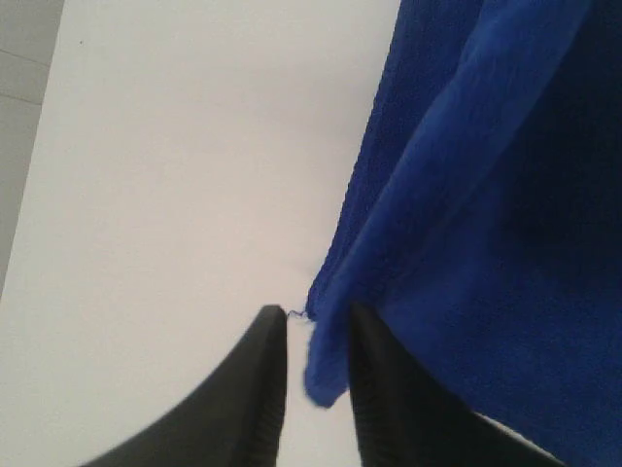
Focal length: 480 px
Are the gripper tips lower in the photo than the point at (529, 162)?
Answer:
yes
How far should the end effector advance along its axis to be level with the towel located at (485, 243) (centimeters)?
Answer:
6.6 cm
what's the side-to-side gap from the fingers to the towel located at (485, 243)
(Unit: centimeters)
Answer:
6.5 cm right
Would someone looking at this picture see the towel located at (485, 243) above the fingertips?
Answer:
yes
